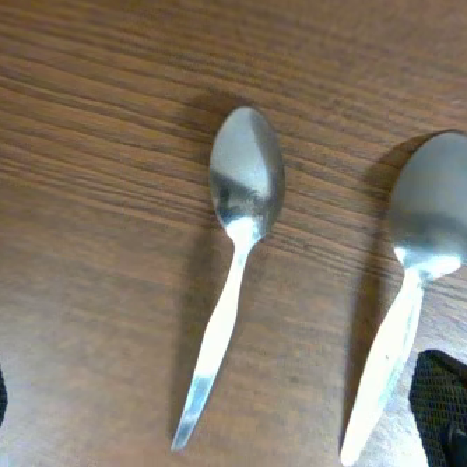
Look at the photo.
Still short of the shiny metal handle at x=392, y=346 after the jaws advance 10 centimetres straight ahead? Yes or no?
no
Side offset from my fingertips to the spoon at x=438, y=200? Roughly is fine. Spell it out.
seven centimetres to the right
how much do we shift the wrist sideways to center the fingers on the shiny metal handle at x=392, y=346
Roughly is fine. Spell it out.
six centimetres to the right
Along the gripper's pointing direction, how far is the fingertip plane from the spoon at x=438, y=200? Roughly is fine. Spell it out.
six centimetres
